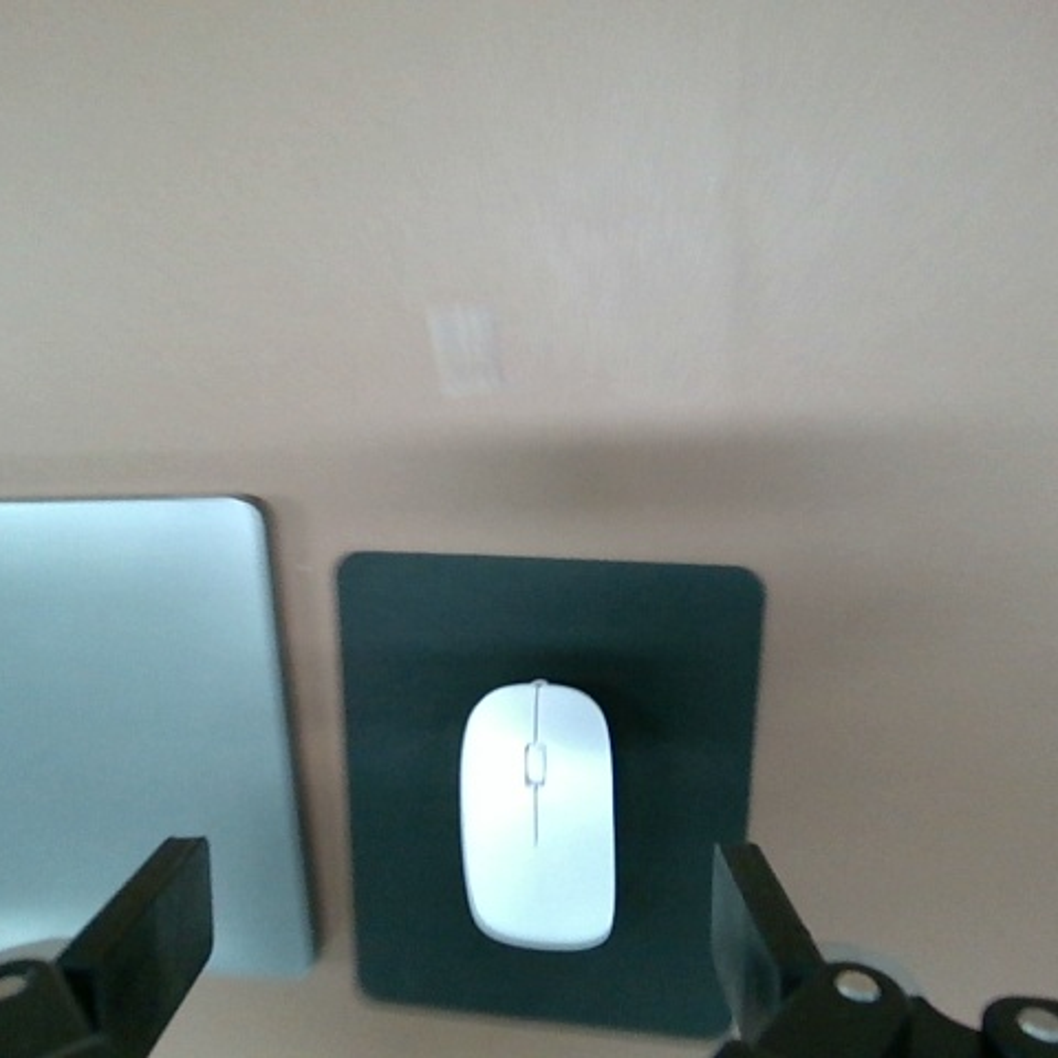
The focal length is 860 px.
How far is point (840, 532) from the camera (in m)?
0.301
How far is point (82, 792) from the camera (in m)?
0.360
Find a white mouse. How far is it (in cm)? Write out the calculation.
Location: (538, 770)
Edges: (461, 815), (611, 815)
Size in pixels = 611 - 461 = 150 px
Physical size ≈ 5.6 cm
Distance from the camera = focal length × physical size / size in pixels = 860 × 5.6 / 150 = 32.1 cm
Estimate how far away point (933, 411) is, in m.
0.287
